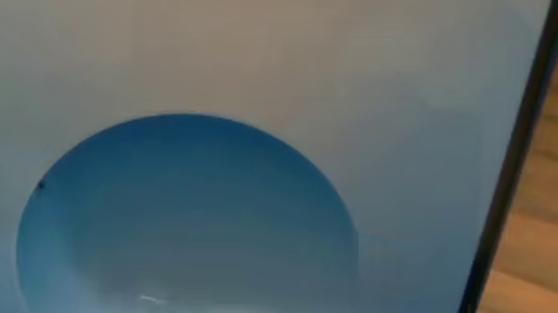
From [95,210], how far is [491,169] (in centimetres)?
4.7

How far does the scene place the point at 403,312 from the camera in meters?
0.079

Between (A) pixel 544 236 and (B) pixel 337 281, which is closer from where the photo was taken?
(B) pixel 337 281

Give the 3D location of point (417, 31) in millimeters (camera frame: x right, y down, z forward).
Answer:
(14, -13, 66)

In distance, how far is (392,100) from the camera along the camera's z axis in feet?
0.225

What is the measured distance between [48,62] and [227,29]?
20mm

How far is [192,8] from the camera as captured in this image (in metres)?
0.063

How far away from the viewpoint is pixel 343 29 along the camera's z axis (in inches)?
2.57

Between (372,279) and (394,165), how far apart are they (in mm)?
15

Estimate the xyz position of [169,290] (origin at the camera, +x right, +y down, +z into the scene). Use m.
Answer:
(-0.014, 0.017, 0.074)

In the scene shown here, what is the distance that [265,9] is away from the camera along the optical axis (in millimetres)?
64

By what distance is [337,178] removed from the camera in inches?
2.79

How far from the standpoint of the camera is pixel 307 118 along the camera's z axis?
0.068 m

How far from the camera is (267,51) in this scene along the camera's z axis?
65mm

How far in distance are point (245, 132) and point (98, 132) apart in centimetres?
1.7

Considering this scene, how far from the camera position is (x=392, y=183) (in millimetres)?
72

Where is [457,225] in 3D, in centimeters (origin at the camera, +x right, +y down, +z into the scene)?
(2.1, 0.8, 7.4)

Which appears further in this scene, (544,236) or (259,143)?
(544,236)

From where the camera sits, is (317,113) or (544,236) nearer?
(317,113)
